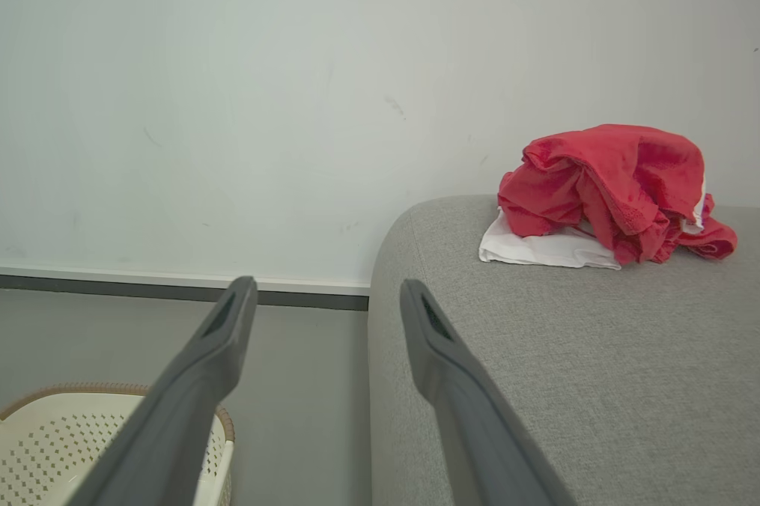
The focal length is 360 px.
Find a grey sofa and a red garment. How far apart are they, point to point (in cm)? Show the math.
Grey sofa: pixel (604, 371), depth ≈ 23.3 cm
Red garment: pixel (604, 183), depth ≈ 27.3 cm
Offset across the image ≈ 13.7 cm
Depth offset = 27.3 - 23.3 = 4.0 cm
Total distance = √(offset across the image² + depth offset²) = √(13.7² + 4.0²) = 14.3 cm
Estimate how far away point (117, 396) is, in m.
0.465
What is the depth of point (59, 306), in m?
0.821
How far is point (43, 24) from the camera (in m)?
0.552
